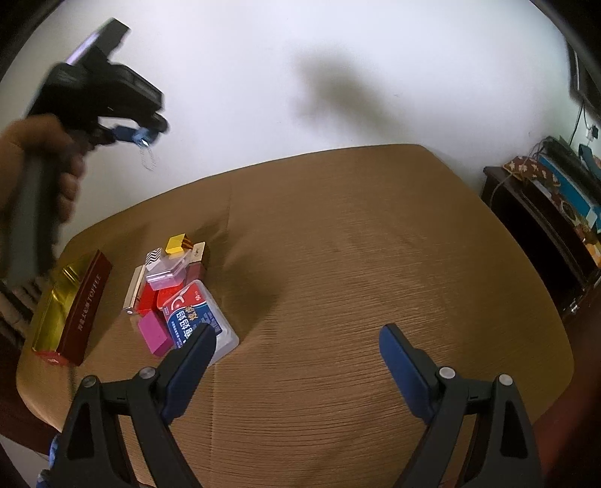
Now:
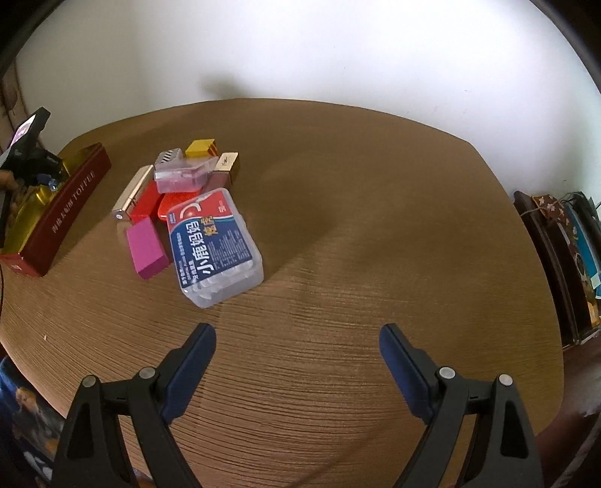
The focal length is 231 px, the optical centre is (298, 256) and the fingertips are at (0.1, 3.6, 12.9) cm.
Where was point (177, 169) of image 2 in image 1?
[162, 269]
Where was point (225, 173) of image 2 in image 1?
[198, 263]
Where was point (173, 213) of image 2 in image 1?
[166, 306]
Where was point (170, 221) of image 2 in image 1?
[165, 313]
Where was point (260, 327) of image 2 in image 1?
[243, 376]
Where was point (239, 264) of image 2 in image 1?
[218, 334]
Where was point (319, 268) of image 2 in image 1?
[280, 324]
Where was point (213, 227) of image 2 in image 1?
[194, 313]
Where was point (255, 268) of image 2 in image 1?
[231, 335]
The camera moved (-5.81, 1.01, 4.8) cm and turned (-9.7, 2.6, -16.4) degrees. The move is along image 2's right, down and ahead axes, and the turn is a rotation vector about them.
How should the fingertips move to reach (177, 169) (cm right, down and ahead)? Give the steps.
In image 1: (162, 269)
Lens distortion: too large to triangulate
Depth by eye ≈ 20.8 cm
Right of the camera ≈ -12.8 cm
Down from the camera ≈ -9.3 cm
Offset = (right, down, depth) - fingertips = (-12.8, -9.3, 20.8) - (0.1, 3.6, 12.9) = (-12.9, -12.9, 7.9) cm
Between the fingers? no
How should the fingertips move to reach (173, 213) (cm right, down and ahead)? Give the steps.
In image 1: (166, 306)
Lens distortion: too large to triangulate
Depth by eye ≈ 19.2 cm
Right of the camera ≈ -11.7 cm
Down from the camera ≈ -4.1 cm
Offset = (right, down, depth) - fingertips = (-11.7, -4.1, 19.2) - (0.1, 3.6, 12.9) = (-11.8, -7.7, 6.3) cm
Between the fingers? no
